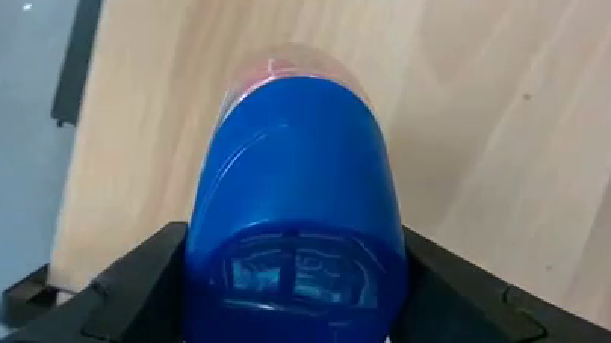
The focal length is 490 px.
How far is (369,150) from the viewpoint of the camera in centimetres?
9.8

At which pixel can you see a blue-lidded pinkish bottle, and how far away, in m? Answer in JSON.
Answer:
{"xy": [298, 262], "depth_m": 0.083}

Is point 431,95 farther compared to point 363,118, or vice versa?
point 431,95

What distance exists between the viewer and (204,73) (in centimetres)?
17.4

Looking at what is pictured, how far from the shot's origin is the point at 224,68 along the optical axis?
174 mm

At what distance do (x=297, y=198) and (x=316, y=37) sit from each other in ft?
0.350

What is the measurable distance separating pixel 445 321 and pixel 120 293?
0.049 meters

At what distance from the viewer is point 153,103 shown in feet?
0.581

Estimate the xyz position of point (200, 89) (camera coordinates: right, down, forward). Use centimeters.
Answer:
(-3.9, -3.0, 17.5)

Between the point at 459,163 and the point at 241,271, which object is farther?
the point at 459,163

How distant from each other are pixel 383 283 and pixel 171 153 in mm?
116

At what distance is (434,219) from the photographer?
185mm

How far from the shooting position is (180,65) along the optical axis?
17.5 cm

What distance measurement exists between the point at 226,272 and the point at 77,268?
0.428ft

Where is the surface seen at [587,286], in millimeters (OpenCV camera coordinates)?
(100, 41, 189)

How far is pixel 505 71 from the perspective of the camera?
0.587 ft

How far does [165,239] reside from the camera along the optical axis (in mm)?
92

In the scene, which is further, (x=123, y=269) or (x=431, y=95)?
(x=431, y=95)
